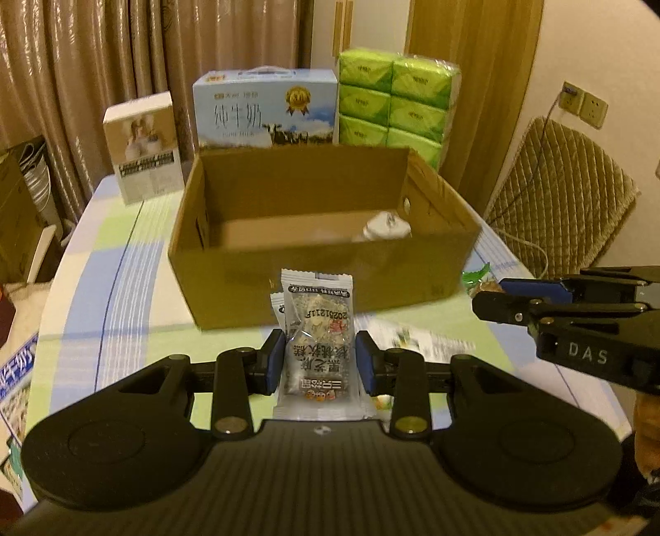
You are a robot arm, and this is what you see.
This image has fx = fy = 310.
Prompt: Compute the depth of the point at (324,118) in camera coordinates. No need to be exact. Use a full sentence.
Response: Relative to the camera, the point at (324,118) sits at a depth of 21 inches.

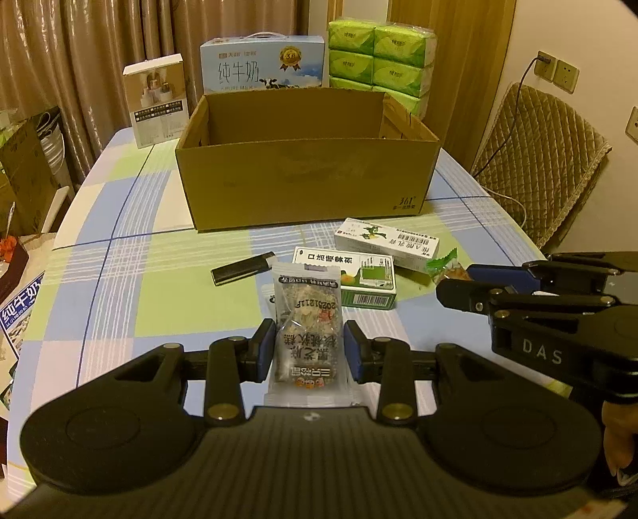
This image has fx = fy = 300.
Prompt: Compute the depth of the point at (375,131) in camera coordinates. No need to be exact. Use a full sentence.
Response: Relative to the camera, the point at (375,131) sits at a depth of 21 inches.

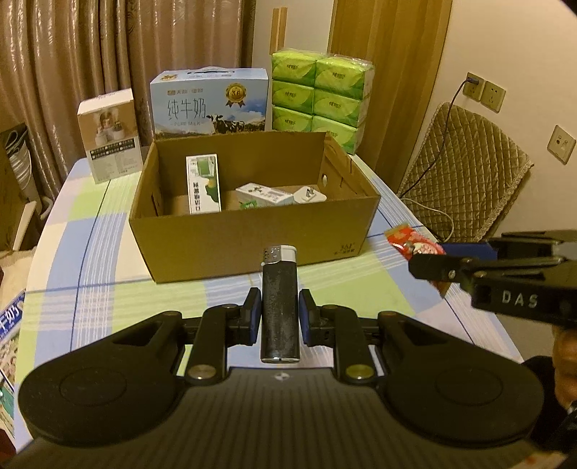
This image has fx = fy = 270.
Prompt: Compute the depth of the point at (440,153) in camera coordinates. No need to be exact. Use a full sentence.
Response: Relative to the camera, the point at (440,153) sits at a depth of 32 inches.

